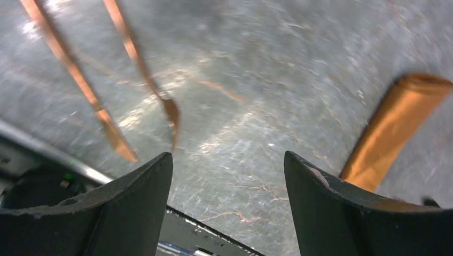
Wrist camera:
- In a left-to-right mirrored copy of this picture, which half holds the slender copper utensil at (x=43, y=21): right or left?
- Right
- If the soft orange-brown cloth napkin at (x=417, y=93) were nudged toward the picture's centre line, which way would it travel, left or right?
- Left
